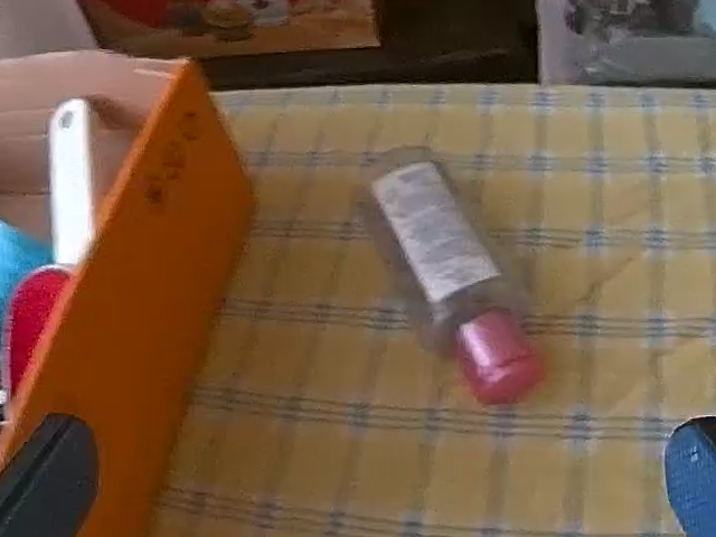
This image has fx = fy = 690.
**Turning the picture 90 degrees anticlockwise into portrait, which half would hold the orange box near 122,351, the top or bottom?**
bottom

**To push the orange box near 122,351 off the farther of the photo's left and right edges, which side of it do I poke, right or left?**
left

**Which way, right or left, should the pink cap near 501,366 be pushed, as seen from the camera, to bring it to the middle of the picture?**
left

